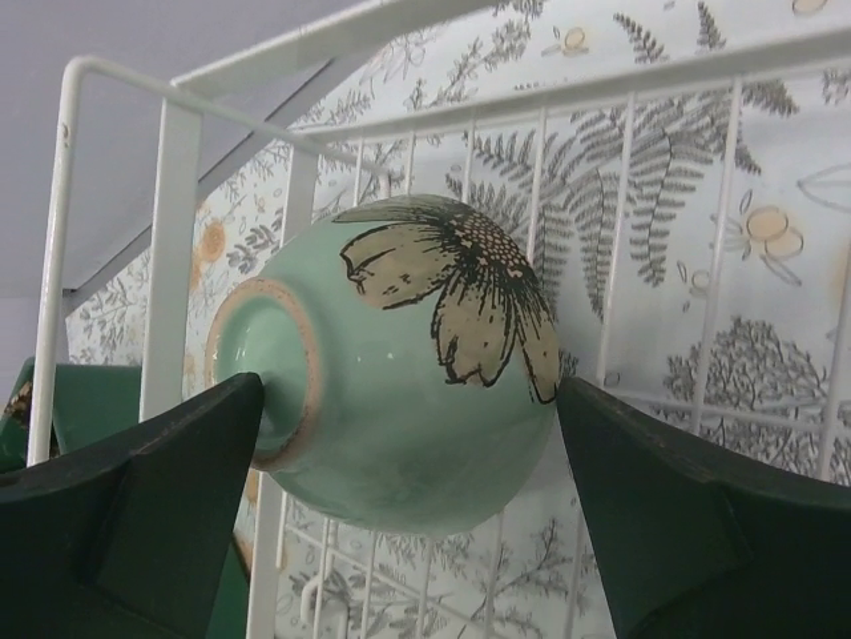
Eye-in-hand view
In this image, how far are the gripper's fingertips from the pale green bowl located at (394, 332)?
0.033 meters.
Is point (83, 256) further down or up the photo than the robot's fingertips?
Up.
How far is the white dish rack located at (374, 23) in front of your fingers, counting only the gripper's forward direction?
0.050 meters.
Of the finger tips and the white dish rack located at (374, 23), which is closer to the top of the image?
The white dish rack located at (374, 23).
